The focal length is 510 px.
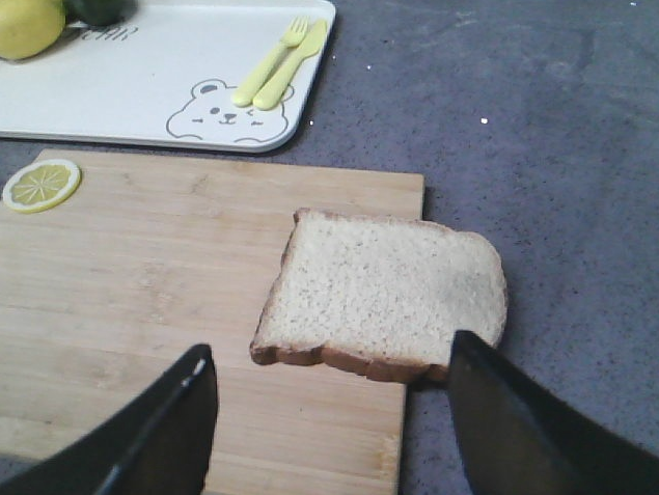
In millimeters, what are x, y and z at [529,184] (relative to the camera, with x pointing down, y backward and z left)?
(-49, -394, -154)

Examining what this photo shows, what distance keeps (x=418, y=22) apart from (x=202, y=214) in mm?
354

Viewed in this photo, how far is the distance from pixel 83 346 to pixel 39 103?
30.9cm

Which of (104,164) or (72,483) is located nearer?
(72,483)

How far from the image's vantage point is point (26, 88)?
523 mm

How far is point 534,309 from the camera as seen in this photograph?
324 millimetres

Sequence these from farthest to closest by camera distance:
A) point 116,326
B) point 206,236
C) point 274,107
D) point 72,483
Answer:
point 274,107 > point 206,236 > point 116,326 > point 72,483

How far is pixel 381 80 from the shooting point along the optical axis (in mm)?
499

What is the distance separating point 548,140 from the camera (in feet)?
1.393

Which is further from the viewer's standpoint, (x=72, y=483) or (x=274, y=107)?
(x=274, y=107)

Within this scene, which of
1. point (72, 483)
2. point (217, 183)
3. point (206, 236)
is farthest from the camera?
point (217, 183)

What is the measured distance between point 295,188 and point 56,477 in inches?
12.88

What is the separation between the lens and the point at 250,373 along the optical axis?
11.51 inches

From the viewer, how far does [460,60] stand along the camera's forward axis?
0.513m

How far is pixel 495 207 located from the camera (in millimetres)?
382

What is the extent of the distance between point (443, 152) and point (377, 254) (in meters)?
0.151

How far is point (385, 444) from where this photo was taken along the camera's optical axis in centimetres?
26.2

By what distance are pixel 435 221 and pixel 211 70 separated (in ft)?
0.983

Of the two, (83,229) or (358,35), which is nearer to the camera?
(83,229)

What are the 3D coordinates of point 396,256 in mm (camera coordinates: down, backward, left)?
(6, -315, -42)

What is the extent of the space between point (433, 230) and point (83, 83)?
15.98 inches

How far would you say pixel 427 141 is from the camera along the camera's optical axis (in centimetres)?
43.5

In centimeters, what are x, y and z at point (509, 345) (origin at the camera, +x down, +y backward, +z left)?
(5.8, -30.9, -10.7)
